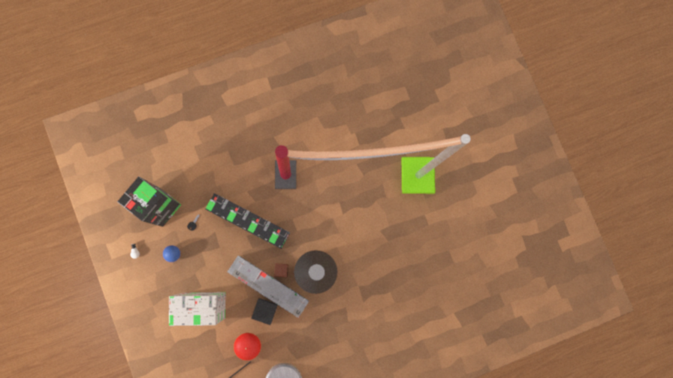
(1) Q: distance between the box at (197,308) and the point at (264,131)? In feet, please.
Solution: 1.5 ft.
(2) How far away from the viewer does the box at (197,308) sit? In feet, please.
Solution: 4.3 ft.
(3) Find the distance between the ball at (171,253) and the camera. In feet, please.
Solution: 4.7 ft.
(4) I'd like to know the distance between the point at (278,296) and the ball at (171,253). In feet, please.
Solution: 0.9 ft.
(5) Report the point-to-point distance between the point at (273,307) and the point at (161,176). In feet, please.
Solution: 1.4 ft.
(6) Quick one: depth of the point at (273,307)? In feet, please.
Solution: 4.7 ft.
